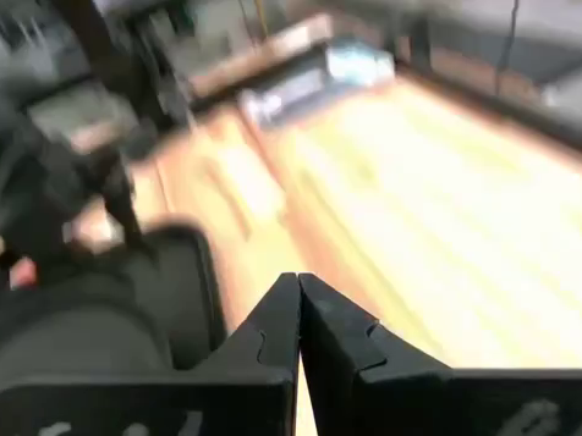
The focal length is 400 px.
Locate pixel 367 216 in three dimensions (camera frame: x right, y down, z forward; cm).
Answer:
(7.5, -0.1, 40.0)

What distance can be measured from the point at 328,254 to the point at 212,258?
0.113m

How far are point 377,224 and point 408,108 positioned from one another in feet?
0.681

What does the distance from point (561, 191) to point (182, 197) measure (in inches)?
16.00

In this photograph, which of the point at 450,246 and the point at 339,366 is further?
the point at 450,246

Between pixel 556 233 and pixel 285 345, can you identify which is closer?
pixel 285 345

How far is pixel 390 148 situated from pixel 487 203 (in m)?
0.133

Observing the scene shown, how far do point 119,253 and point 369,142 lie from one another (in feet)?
1.072

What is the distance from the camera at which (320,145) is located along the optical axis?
1.670ft

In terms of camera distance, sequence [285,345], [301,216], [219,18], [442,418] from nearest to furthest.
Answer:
[442,418] < [285,345] < [301,216] < [219,18]

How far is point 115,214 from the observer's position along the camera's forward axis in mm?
304

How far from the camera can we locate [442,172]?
417mm

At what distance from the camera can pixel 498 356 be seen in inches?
10.81

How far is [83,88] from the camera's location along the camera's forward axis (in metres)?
0.934

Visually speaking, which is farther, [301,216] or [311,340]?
[301,216]

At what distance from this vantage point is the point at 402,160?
0.448 meters

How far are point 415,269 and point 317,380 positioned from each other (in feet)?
0.914

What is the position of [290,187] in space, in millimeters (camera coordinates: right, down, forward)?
(-2, -36, 466)

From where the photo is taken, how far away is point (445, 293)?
0.318 metres

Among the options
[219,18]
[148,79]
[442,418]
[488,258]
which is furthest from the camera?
[219,18]

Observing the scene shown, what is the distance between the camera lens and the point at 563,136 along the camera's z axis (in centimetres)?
40.2

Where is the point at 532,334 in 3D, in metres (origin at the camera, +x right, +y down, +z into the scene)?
(0.164, 0.079, 0.280)

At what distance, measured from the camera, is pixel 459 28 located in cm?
241.4
